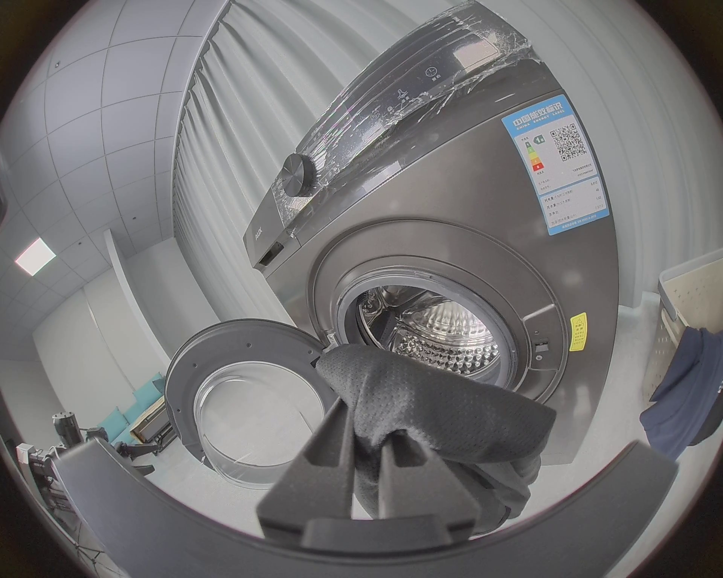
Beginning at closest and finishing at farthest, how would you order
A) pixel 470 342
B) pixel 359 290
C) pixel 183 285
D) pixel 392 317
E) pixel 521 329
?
pixel 521 329
pixel 359 290
pixel 470 342
pixel 392 317
pixel 183 285

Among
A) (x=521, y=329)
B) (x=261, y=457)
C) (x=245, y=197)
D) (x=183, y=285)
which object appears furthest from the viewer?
(x=183, y=285)

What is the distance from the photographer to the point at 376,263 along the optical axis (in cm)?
26.8

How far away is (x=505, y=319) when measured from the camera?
20.0 centimetres

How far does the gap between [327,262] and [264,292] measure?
4.853 ft

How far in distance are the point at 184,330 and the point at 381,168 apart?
4.417 metres

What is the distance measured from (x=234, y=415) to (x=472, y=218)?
1.731 feet

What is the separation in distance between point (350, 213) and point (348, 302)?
15.1 cm

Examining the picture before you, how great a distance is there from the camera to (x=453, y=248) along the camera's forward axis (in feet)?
0.648

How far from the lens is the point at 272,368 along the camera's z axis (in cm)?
36.7

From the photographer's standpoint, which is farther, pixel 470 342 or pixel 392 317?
pixel 392 317

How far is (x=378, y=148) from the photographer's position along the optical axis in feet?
0.560

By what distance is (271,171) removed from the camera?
90.0 centimetres

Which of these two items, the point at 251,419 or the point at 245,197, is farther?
the point at 245,197

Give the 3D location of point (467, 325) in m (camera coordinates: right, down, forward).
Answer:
(0.314, 0.112, 0.534)

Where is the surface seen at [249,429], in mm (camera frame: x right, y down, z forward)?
(-246, 308, 331)

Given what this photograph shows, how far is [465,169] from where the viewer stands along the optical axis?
0.475ft

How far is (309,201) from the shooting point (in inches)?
9.72

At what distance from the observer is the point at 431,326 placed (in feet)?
1.966

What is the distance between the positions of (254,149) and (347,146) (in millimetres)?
1117

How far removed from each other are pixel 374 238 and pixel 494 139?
0.170 m

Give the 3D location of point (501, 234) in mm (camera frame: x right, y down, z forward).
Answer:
(132, -51, 158)
